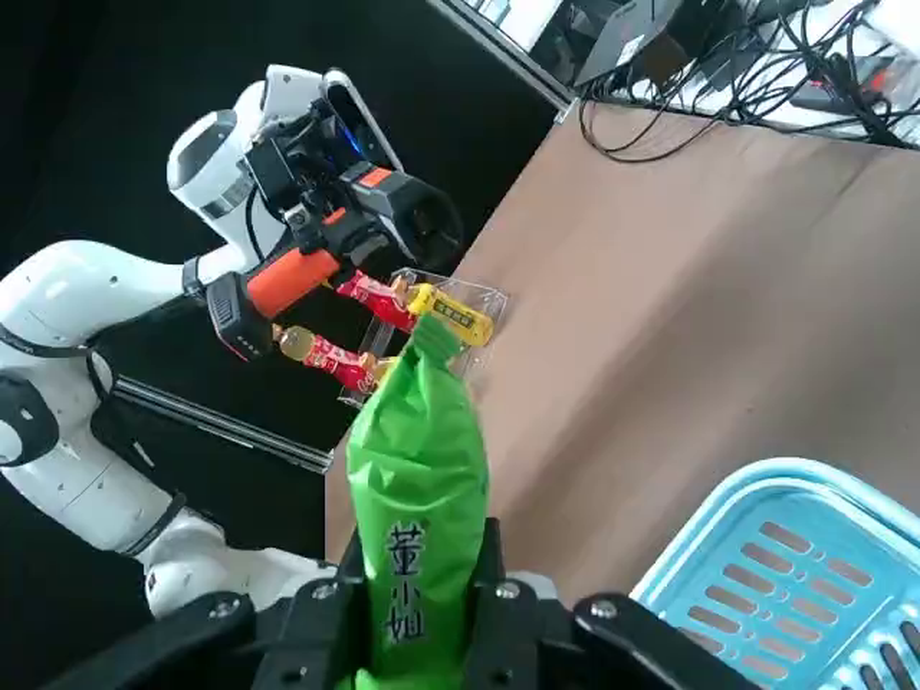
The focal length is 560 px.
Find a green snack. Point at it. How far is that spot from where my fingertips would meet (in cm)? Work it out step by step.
Where the fingertips would meet: at (431, 542), depth ≈ 15.6 cm
Green snack: at (417, 453), depth ≈ 12.1 cm
Forward = object depth - fingertip depth = 12.1 - 15.6 = -3.5 cm
Right of the fingertips ≈ -0.1 cm
Down from the fingertips ≈ -3.1 cm
Straight-line distance = √(forward² + right² + down²) = √((-3.5)² + (-0.1)² + (-3.1)²) = 4.7 cm
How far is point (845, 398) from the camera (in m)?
0.50
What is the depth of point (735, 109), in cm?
79.4
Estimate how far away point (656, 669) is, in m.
0.09
